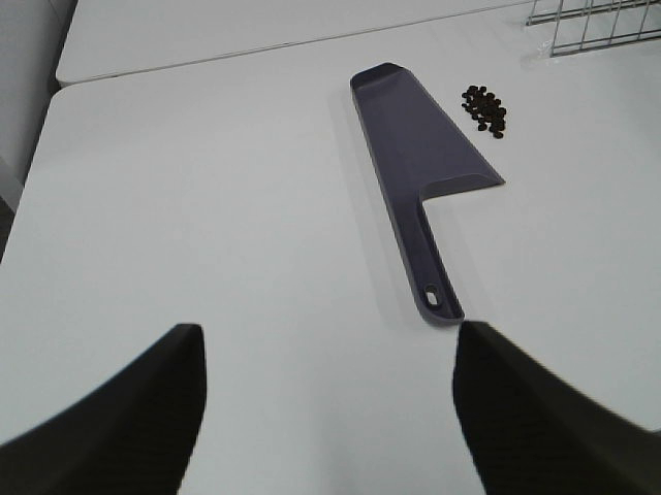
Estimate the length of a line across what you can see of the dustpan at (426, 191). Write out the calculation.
Physical size ≈ 11.5 cm
Edges: (386, 204), (495, 171)
Size in pixels = √((495 − 386)² + (204 − 171)²) = 114 px
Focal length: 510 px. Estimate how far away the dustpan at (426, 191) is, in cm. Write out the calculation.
Depth = focal length × physical size ÷ size in pixels = 510 × 11.5 ÷ 114 = 51.4 cm
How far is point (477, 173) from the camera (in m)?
0.505
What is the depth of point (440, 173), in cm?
51.0
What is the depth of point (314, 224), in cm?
48.5
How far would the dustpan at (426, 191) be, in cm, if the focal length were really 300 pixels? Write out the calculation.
Depth = focal length × physical size ÷ size in pixels = 300 × 11.5 ÷ 114 = 30.3 cm
